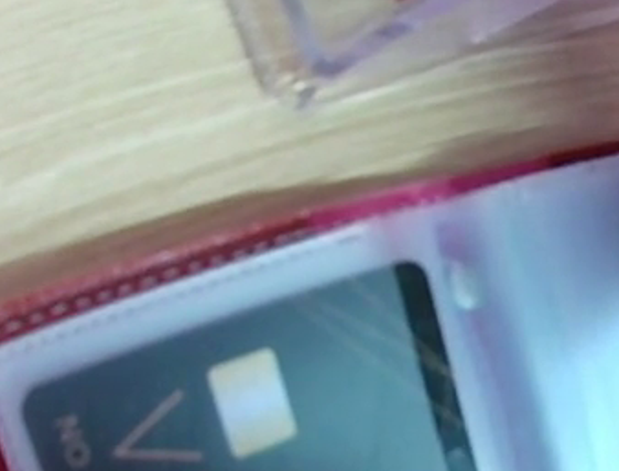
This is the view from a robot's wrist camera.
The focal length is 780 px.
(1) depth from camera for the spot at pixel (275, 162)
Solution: Approximately 4.2 inches
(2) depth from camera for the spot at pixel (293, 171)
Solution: Approximately 4.2 inches
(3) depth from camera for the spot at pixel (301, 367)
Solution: Approximately 3.7 inches
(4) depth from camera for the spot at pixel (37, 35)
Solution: Approximately 3.8 inches
